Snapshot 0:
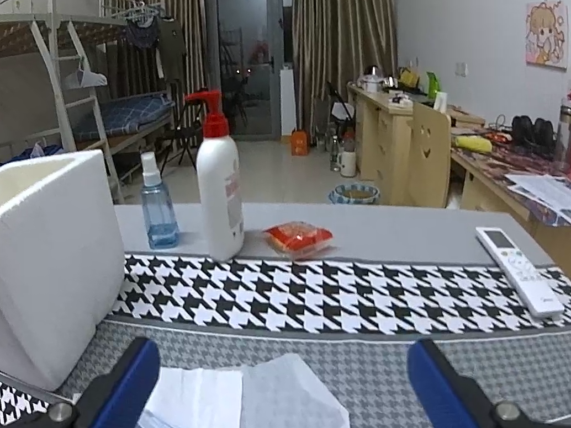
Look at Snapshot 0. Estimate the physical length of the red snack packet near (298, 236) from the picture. 7.3 centimetres
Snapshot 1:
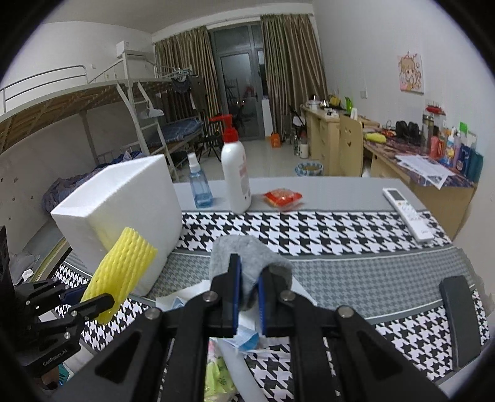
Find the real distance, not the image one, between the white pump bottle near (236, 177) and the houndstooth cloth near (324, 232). 19.3 centimetres
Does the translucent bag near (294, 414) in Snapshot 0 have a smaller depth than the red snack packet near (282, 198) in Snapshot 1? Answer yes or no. yes
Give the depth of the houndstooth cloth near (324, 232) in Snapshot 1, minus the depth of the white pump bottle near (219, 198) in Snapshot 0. -4.9 centimetres
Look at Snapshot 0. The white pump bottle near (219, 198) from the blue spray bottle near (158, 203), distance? 10.1 centimetres
